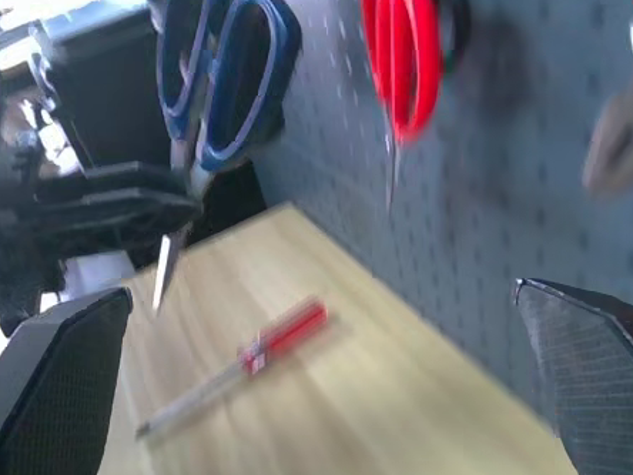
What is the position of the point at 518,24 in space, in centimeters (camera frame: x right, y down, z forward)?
(8.3, -8.8, 24.0)

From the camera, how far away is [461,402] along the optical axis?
375 mm

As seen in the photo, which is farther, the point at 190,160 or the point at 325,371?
the point at 325,371

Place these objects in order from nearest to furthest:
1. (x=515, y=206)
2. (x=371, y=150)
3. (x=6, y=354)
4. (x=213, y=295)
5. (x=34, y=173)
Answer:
(x=6, y=354) → (x=34, y=173) → (x=515, y=206) → (x=371, y=150) → (x=213, y=295)

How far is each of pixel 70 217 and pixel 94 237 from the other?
0.045ft

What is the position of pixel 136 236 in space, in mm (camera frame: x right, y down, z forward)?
(-79, -1, 241)

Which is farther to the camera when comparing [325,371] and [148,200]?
[325,371]

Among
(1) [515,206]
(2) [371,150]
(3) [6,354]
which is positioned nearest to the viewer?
(3) [6,354]

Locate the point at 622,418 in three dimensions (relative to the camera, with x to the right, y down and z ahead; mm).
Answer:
(41, 25, 78)

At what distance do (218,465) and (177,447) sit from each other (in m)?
0.039

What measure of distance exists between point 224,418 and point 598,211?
28.7cm

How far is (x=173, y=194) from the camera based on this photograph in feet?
0.814

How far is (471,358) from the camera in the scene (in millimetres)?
396

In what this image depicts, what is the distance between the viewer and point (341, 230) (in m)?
0.530

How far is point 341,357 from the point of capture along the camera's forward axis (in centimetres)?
43.2

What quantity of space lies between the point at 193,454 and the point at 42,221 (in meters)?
0.226

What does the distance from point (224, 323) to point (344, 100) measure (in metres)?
0.221

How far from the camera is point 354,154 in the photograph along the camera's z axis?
1.422 feet

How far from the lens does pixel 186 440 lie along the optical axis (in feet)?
1.311

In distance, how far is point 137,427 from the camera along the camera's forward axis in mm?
421

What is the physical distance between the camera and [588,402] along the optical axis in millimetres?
86

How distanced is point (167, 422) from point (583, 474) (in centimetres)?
37.9
